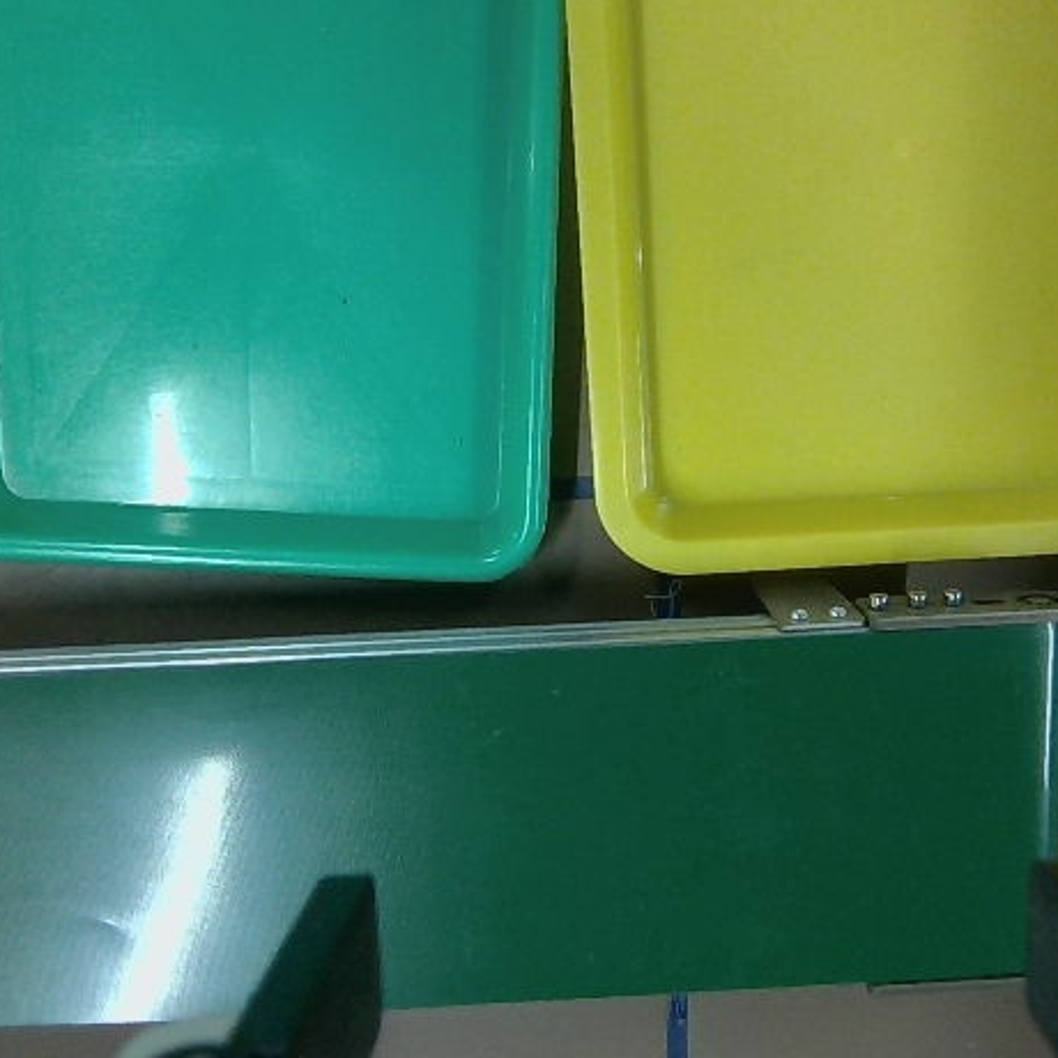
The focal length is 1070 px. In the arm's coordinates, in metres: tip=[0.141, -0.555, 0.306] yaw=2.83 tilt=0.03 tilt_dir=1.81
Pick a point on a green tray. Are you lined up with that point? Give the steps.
Green tray: at (231, 196)
Spot straight below the gripper: (636, 554)
Error right in the picture: about -0.161 m
Error up in the picture: about 0.147 m
Picture right, in the arm's axes = (cos(yaw), sin(yaw)) = (cos(2.83), sin(2.83)) = (-0.952, 0.307)
Picture up, in the arm's axes = (-sin(yaw), cos(yaw)) = (-0.307, -0.952)
Move = error right * picture right + error up * picture up = -0.161 * (-0.952, 0.307) + 0.147 * (-0.307, -0.952) = (0.108, -0.189) m
New position = tip + move = (0.141, -0.555) + (0.108, -0.189) = (0.249, -0.744) m
Distance to move = sqrt(0.108^2 + (-0.189)^2) = 0.218 m
Lined up (within 0.02 m)? 0.218 >= 0.02, so no
